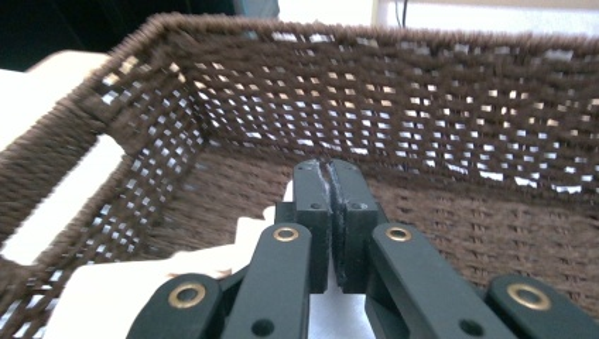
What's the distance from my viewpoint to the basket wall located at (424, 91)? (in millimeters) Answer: I'd estimate 199 millimeters.
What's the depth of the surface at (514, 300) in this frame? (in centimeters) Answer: Maybe 5.4 centimeters.
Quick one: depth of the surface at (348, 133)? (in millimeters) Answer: That's 253 millimeters.
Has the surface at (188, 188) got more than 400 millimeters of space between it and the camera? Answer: no
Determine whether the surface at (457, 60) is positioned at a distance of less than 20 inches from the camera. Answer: yes
